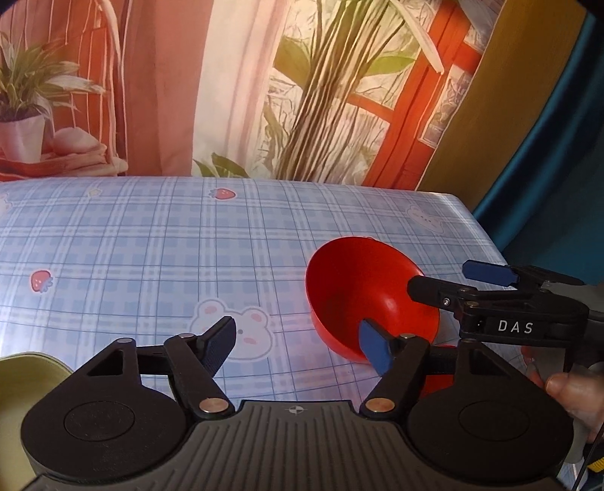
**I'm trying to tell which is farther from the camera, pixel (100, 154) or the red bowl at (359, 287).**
pixel (100, 154)

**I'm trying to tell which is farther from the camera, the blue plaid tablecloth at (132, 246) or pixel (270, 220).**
pixel (270, 220)

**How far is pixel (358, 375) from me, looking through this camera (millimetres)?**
207 mm

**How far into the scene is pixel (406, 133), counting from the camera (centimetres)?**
38.6 cm

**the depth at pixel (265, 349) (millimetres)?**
202 mm

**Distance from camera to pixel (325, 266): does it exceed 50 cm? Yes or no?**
no

